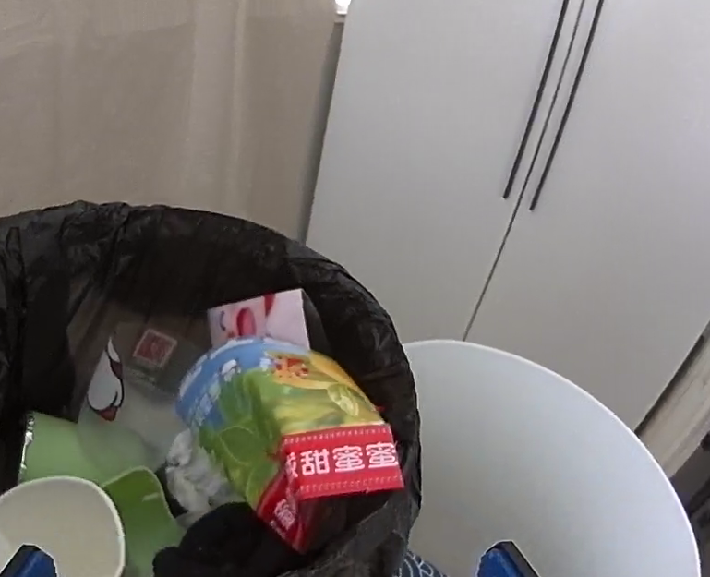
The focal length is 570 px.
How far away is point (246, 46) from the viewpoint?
0.988m

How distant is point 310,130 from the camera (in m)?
1.350

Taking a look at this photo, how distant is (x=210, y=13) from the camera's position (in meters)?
0.869

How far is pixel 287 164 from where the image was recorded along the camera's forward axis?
4.340ft

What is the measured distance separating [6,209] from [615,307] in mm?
1173

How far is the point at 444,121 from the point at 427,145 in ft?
0.239

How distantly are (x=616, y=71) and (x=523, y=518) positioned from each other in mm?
901

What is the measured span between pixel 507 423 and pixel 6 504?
0.387 meters

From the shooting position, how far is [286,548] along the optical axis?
8.28 inches

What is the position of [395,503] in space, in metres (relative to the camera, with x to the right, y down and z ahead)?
(0.015, 0.070, 0.177)

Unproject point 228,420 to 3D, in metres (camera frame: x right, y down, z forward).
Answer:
(-0.054, 0.057, 0.237)

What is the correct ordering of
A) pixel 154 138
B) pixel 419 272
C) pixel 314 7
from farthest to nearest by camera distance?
pixel 419 272
pixel 314 7
pixel 154 138

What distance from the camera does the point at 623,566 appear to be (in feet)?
1.274

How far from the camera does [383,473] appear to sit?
18.1 cm

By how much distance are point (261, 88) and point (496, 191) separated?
0.540 metres

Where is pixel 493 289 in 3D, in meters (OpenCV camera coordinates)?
(0.329, -0.006, 1.328)

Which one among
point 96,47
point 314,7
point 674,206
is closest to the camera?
point 96,47

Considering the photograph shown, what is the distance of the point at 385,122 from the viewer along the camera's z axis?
50.83 inches

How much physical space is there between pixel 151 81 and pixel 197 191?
27.8 cm

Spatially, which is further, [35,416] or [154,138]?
[154,138]

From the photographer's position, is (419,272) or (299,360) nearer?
(299,360)

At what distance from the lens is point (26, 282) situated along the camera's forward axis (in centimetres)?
26.2

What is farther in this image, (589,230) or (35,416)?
(589,230)
